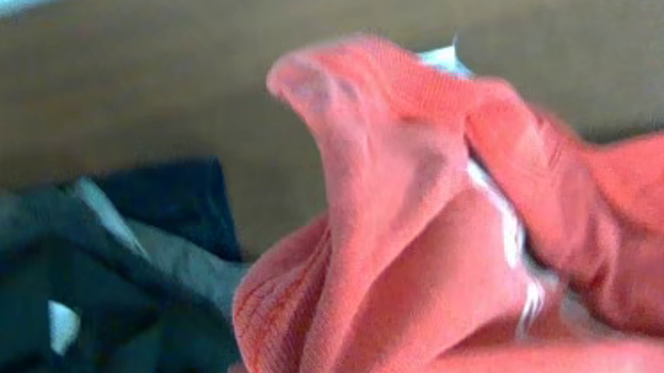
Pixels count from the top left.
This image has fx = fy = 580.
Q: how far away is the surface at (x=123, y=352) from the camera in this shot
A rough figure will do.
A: About 0.34 m.
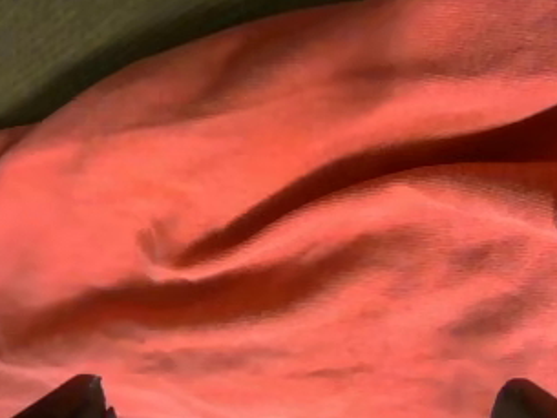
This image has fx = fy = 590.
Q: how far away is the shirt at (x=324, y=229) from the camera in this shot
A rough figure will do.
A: About 0.18 m.
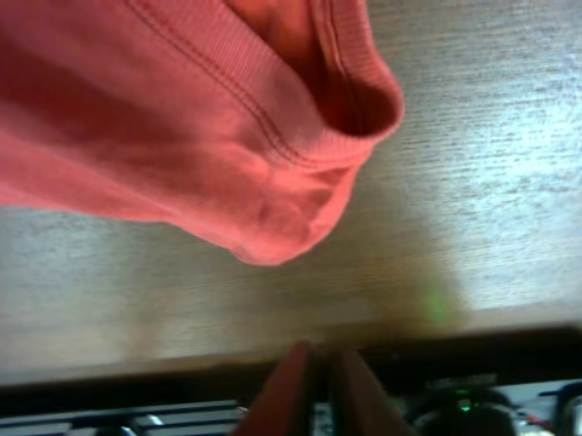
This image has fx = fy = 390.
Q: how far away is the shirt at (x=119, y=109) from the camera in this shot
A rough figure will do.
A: About 0.15 m.
